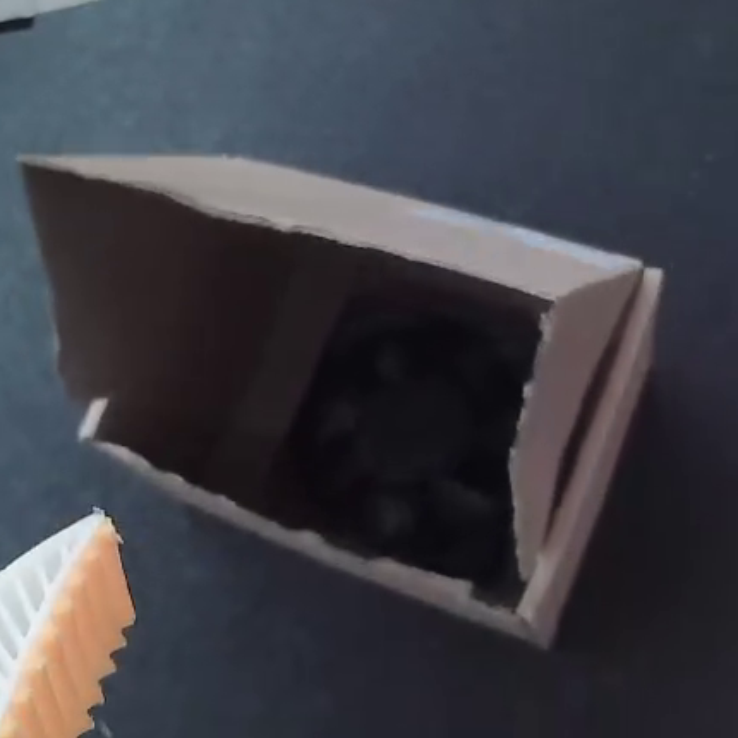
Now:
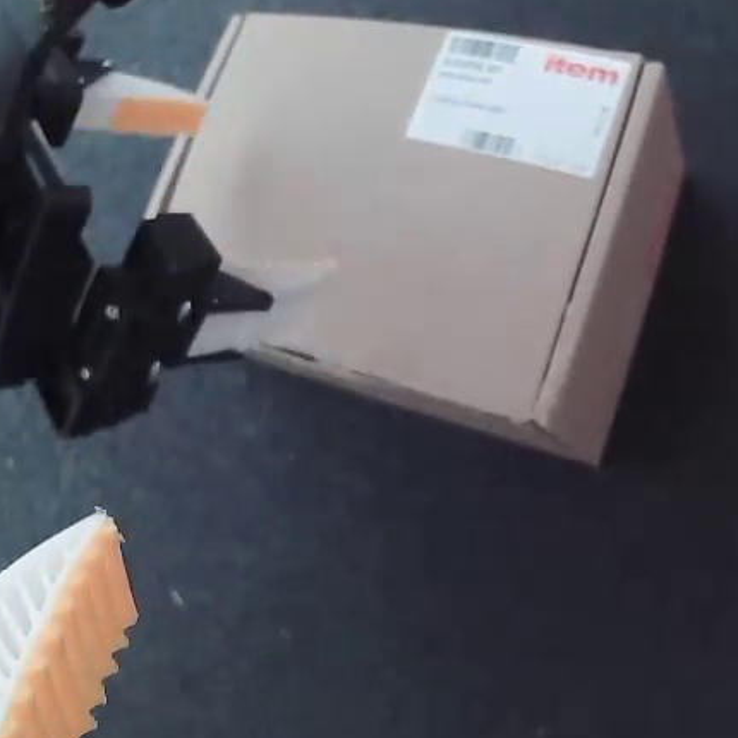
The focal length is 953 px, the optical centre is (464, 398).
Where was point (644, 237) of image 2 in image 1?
[616, 436]
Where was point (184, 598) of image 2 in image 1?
[113, 731]
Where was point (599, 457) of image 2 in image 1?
[550, 642]
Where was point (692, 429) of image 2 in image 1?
[637, 621]
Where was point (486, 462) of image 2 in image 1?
[431, 636]
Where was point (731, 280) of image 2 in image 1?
[687, 479]
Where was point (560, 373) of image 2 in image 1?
[542, 571]
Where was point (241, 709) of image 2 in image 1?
out of view
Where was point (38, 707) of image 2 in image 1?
on the gripper
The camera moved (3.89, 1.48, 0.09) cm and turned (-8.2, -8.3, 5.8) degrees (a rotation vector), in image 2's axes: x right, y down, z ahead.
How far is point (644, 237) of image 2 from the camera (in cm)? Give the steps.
In image 1: (616, 436)
Lens distortion: small
With the camera's turn undone = (616, 436) rotated by (8.2, 8.3, -5.8) degrees = (759, 275)
Shift in x = 759 − 644 = 115 px
Pixels from centre = 759 − 464 = 295 px
Depth = (focal length × move right − pixels from centre × move ahead) / shift = (953 × 3.89 − 295 × 0.09) / 115 = (3707.17 − 26.55) / 115 = 3680.62 / 115 = 32.0 cm
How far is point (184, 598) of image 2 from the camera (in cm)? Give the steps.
In image 1: (113, 731)
Lens distortion: too large to triangulate
Depth ≈ 40.0 cm
